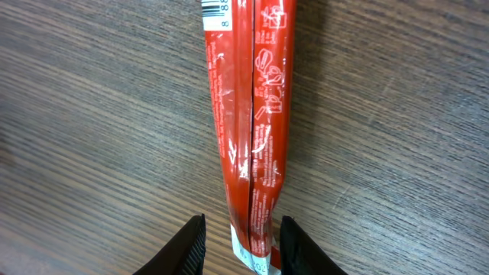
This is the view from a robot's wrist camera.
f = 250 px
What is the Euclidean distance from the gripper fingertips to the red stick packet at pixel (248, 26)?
71 millimeters
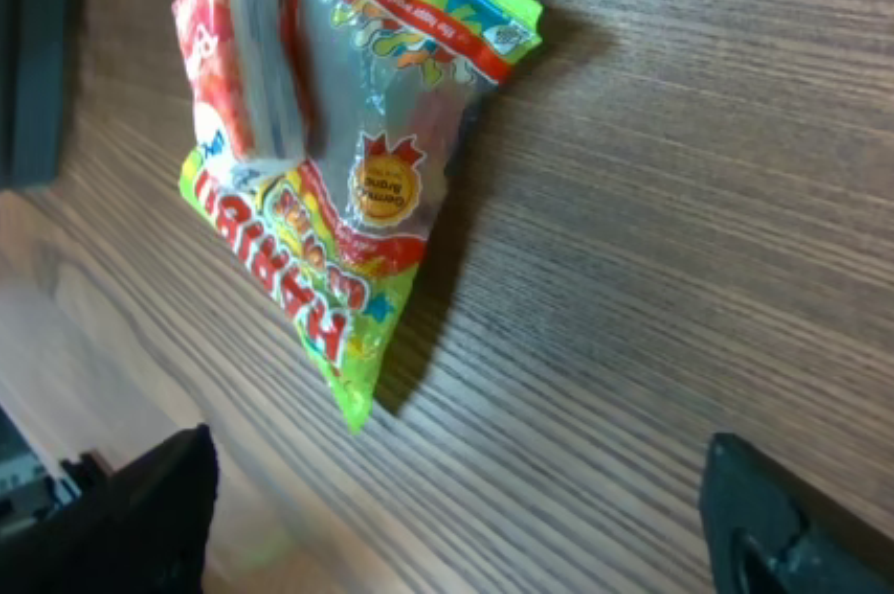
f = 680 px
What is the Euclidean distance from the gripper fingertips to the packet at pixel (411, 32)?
139 millimeters
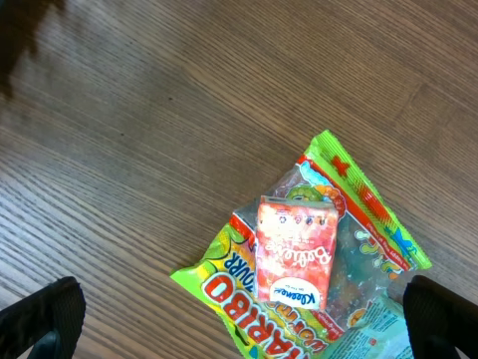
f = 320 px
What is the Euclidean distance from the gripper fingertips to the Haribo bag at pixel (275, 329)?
175 millimeters
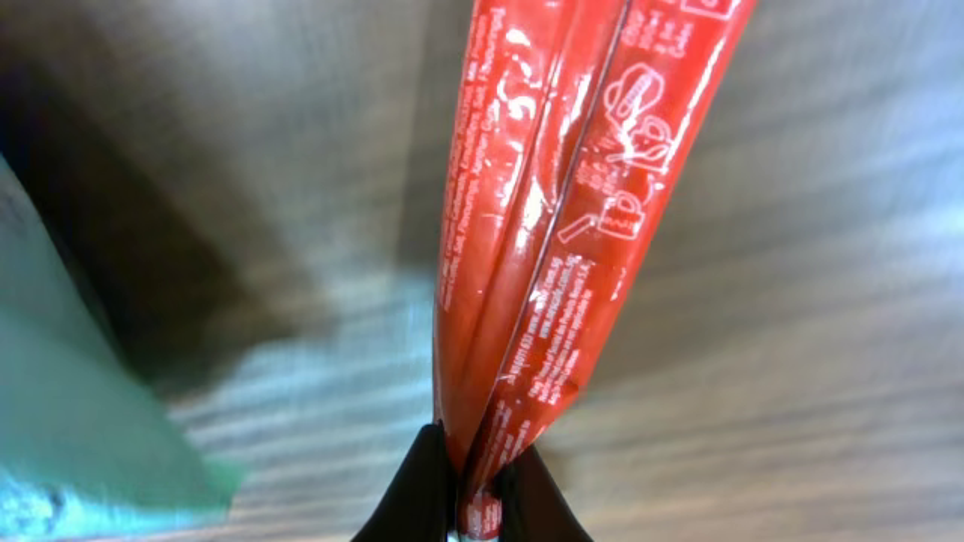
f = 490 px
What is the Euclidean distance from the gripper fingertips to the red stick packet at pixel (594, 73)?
70 millimeters
